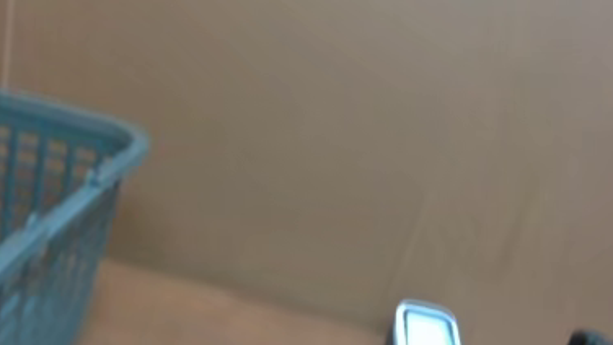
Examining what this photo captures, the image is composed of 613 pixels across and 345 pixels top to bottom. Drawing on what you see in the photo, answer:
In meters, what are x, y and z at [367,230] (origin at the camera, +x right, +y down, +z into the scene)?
(0.090, 0.086, 0.801)

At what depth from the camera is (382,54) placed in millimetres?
721

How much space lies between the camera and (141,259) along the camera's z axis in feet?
2.773

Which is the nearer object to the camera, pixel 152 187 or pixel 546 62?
pixel 546 62

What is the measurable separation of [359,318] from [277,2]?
49.5 centimetres

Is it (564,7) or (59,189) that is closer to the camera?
(59,189)

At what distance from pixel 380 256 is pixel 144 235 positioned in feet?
1.220

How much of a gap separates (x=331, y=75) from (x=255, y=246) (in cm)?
28.8

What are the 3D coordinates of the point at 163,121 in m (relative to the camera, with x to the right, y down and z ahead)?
(-0.212, -0.076, 0.772)

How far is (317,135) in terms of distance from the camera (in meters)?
0.762

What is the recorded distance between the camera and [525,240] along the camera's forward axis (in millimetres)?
789

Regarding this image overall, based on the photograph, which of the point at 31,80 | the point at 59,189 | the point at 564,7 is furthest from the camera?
the point at 31,80

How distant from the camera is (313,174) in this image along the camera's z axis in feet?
2.561

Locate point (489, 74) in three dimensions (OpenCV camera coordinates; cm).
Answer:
(24.2, -13.1, 72.0)

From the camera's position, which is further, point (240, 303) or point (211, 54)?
point (240, 303)

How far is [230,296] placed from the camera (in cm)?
82.8

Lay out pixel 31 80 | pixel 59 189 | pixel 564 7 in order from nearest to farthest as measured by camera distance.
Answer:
pixel 59 189 < pixel 564 7 < pixel 31 80

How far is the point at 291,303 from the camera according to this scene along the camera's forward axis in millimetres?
849

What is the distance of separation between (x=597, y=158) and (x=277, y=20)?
1.555 ft

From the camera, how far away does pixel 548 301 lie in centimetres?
81.7

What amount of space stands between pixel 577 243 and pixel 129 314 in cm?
64.7

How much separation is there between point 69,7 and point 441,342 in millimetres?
699

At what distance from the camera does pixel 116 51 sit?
2.445 ft
